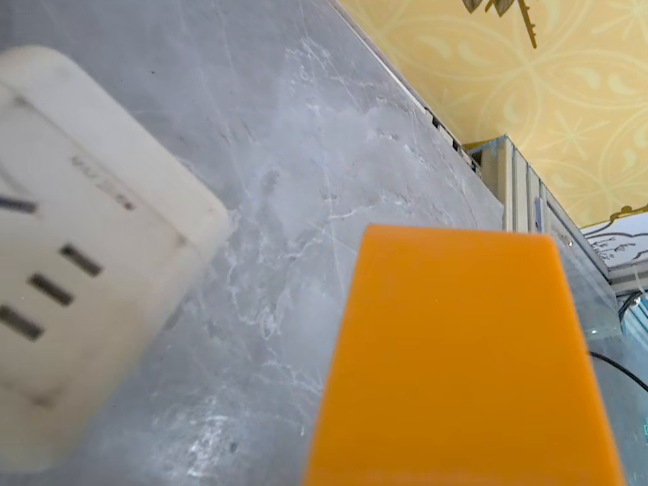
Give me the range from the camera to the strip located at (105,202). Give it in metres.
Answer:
Estimated at 0.103 metres.
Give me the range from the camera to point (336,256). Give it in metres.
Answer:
Estimated at 0.222 metres.
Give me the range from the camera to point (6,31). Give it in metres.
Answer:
Estimated at 0.154 metres.
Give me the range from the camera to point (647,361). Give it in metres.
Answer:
Estimated at 0.563 metres.
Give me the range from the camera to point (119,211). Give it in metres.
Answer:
Estimated at 0.104 metres.
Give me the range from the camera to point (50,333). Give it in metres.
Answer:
Estimated at 0.094 metres.
